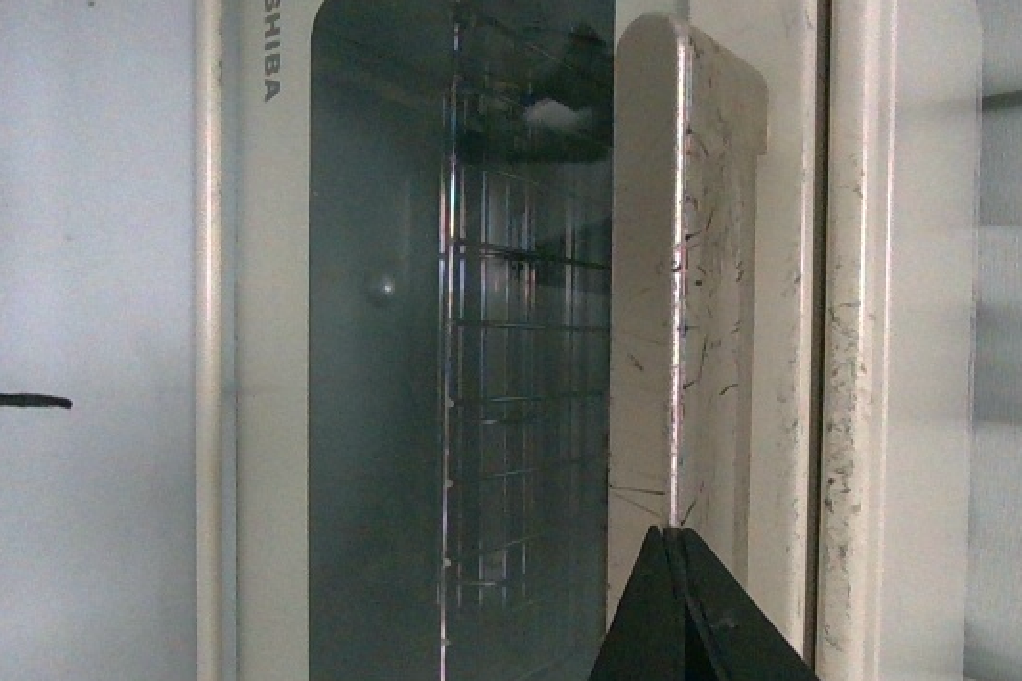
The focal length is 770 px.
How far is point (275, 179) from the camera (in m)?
0.203
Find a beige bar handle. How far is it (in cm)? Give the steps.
Pixel: (702, 250)
Edges: (681, 522), (693, 27)
Apparent span = √((693 − 681)² + (522 − 27)²) = 495 px
Actual span ≈ 6.3 cm
Depth = focal length × actual span ÷ apparent span = 770 × 6.3 ÷ 495 = 9.8 cm
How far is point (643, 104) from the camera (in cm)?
9.6
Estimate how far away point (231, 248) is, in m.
0.220
